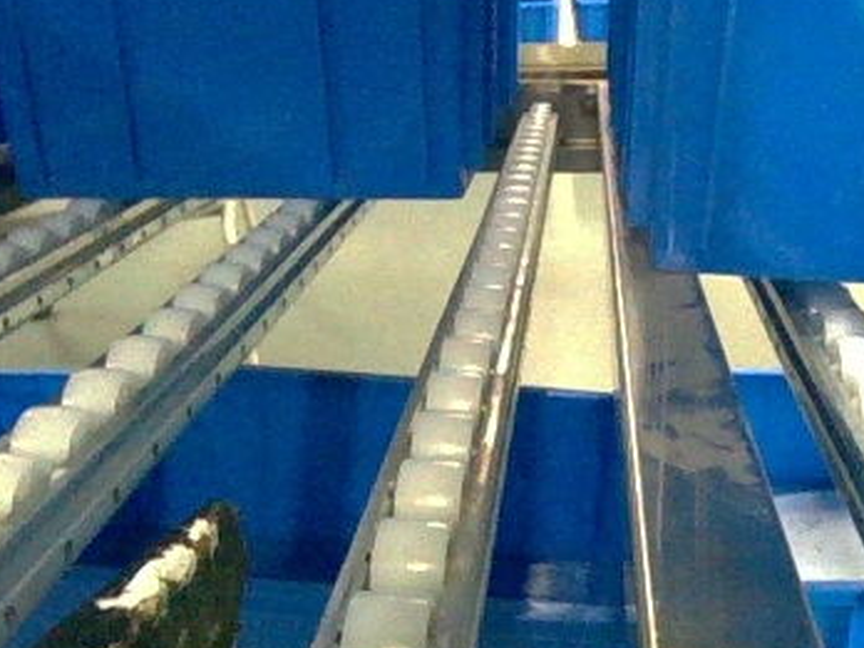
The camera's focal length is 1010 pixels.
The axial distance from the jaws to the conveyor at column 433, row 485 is 7.3 inches.
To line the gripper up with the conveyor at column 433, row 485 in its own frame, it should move 2.2 inches to the left and 6.0 inches down.
